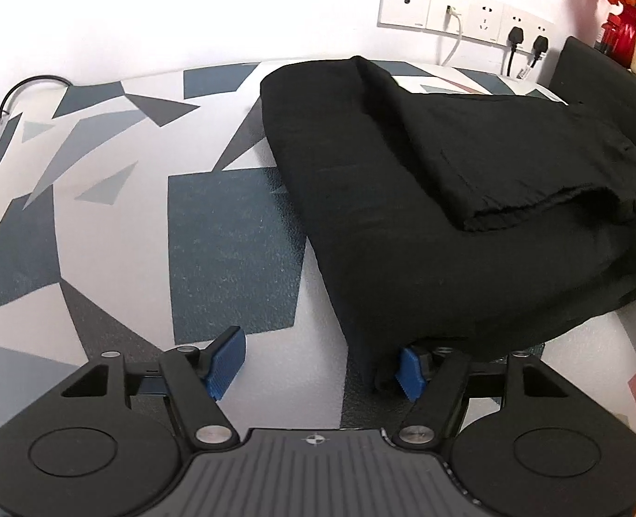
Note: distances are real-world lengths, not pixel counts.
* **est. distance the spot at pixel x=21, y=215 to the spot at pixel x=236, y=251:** 213 mm
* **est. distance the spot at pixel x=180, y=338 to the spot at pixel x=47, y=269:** 122 mm
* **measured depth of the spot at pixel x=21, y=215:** 219 mm
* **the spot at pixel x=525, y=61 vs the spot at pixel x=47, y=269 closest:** the spot at pixel x=47, y=269
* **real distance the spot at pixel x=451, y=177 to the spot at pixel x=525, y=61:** 636 mm
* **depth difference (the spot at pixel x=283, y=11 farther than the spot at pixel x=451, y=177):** 223 mm
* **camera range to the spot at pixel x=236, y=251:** 212 mm
